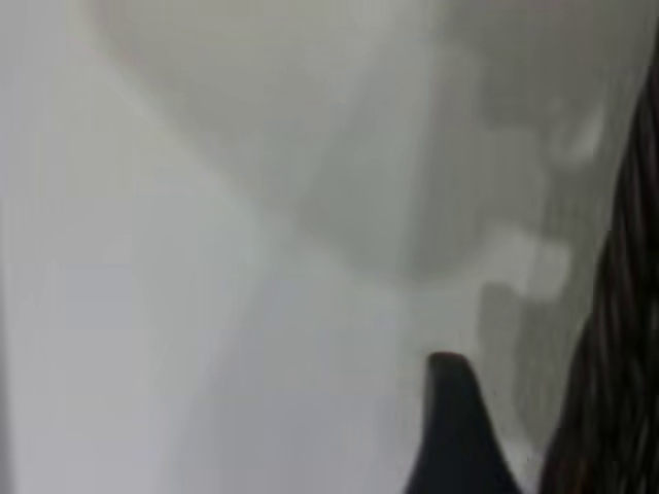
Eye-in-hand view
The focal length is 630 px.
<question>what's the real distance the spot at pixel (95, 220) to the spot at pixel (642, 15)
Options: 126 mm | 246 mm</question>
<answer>246 mm</answer>
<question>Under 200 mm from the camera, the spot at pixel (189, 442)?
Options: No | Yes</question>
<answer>No</answer>
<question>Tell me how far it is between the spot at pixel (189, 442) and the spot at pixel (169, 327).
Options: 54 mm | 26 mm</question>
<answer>54 mm</answer>
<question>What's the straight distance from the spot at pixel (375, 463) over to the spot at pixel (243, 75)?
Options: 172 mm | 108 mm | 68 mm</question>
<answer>172 mm</answer>
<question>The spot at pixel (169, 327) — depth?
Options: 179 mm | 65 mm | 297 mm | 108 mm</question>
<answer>297 mm</answer>
